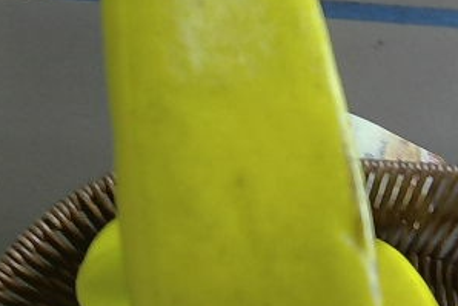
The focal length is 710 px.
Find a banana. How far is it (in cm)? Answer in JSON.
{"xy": [251, 252], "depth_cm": 12.3}
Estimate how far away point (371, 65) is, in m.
0.364
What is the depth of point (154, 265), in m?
0.131
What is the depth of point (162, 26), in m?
0.136
